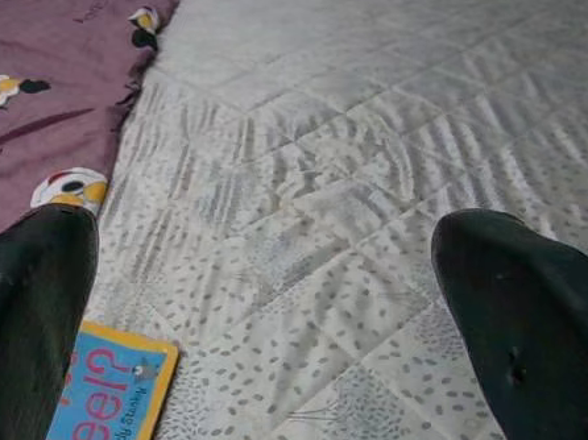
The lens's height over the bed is 40.7 cm.
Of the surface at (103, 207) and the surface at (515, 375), the surface at (515, 375) is higher.
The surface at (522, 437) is 33.0 cm above the bed.
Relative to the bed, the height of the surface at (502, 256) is 34.8 cm.
